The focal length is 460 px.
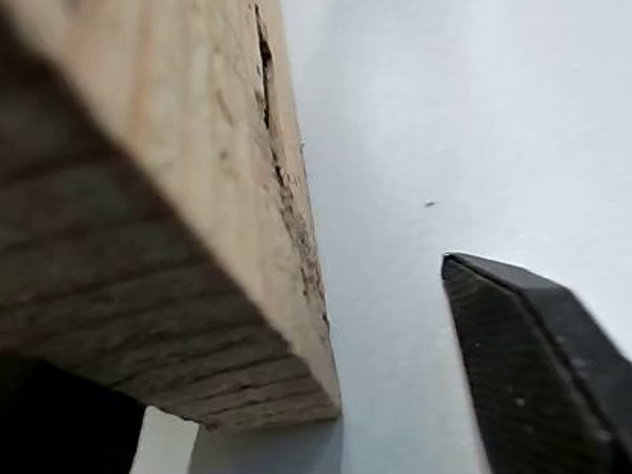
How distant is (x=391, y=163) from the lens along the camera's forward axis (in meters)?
0.129

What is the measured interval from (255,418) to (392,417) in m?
0.028

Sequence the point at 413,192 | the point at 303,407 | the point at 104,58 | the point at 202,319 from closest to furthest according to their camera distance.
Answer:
the point at 104,58
the point at 202,319
the point at 303,407
the point at 413,192

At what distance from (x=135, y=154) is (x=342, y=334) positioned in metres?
0.078

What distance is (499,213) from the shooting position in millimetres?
111

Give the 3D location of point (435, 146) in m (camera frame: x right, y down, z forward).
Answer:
(0.032, -0.025, 0.128)

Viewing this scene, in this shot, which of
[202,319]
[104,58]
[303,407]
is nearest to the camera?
[104,58]

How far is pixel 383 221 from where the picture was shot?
0.119m

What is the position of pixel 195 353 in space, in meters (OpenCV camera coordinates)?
(-0.016, 0.015, 0.060)

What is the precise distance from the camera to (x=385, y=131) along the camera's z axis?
0.446ft

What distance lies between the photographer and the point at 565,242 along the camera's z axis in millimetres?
103

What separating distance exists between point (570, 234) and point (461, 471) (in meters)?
0.056

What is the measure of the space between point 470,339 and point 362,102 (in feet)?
0.281

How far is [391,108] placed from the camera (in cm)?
14.1

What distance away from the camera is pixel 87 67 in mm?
31

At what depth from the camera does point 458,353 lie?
9.6 centimetres

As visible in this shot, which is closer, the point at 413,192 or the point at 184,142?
the point at 184,142

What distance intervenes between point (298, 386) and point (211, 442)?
0.036 meters

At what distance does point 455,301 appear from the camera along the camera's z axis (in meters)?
0.095

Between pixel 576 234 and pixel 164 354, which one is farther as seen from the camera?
pixel 576 234

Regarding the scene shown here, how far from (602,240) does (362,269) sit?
0.052m

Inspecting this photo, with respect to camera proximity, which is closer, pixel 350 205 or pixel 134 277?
pixel 134 277

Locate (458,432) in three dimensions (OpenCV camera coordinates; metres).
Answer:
(0.026, 0.037, 0.088)
